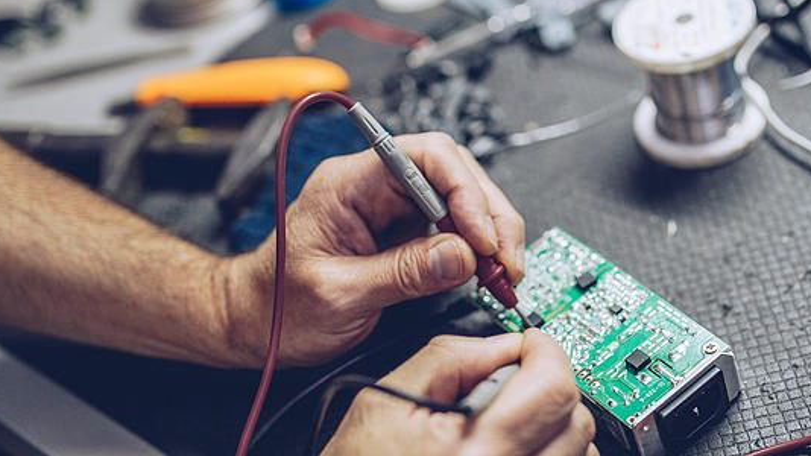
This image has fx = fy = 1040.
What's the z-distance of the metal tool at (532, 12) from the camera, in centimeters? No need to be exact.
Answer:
It's roughly 65 cm from the lens.
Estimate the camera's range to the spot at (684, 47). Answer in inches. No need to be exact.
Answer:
That's 20 in.
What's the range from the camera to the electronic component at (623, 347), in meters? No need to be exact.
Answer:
The electronic component at (623, 347) sits about 0.44 m away.
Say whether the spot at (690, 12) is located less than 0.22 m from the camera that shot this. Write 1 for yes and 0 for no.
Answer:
0
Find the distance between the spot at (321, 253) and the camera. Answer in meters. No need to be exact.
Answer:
The depth is 0.48 m.
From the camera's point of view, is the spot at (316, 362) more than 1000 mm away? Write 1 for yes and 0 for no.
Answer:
0
